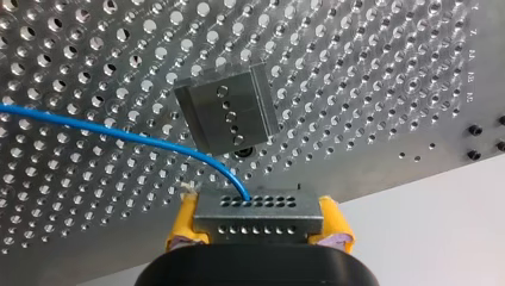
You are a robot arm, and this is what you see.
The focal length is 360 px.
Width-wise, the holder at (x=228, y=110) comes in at 4 cm.
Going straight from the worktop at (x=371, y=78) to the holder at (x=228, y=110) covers 17 cm.
